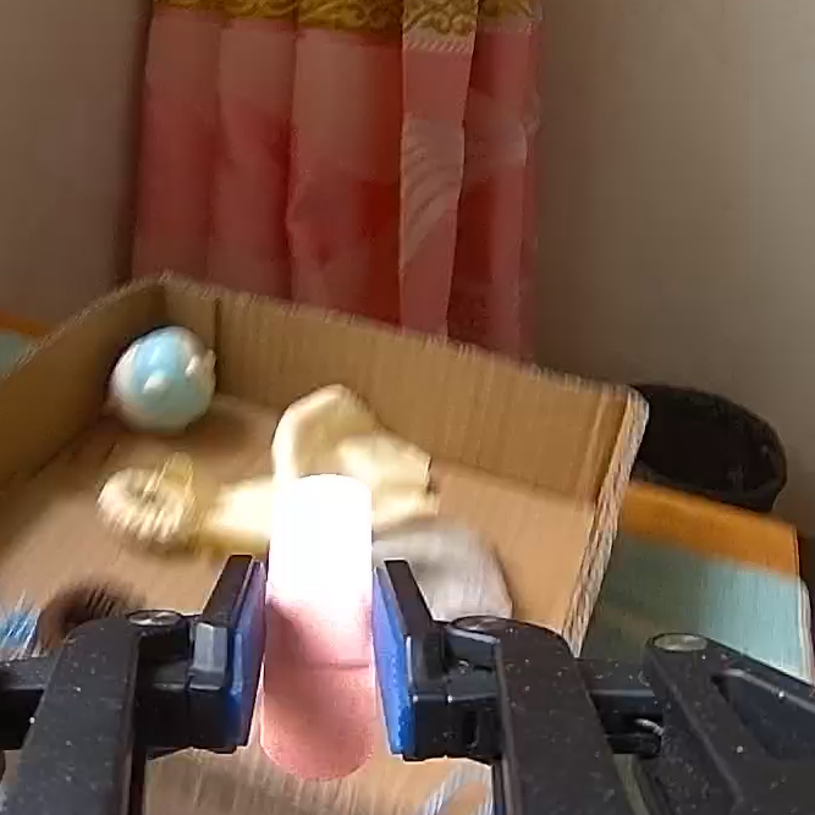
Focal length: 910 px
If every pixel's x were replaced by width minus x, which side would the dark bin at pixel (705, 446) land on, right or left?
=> left
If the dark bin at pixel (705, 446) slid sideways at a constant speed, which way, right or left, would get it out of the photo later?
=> left
